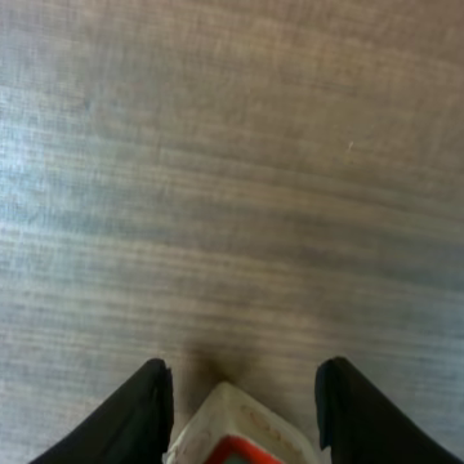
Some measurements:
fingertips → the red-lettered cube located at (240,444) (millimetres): 13
